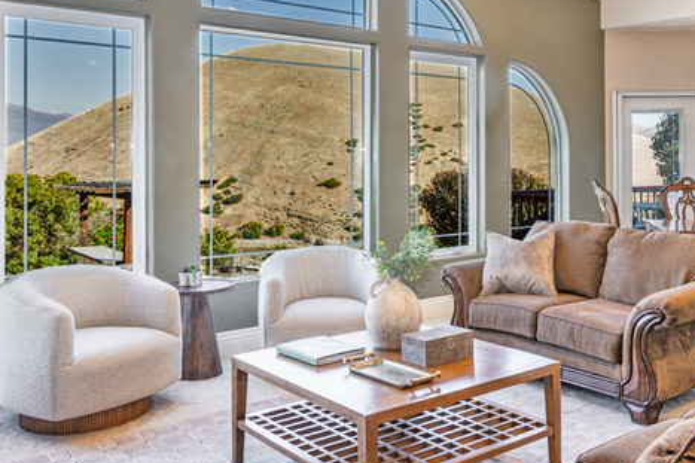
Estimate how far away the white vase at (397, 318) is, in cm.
324.9
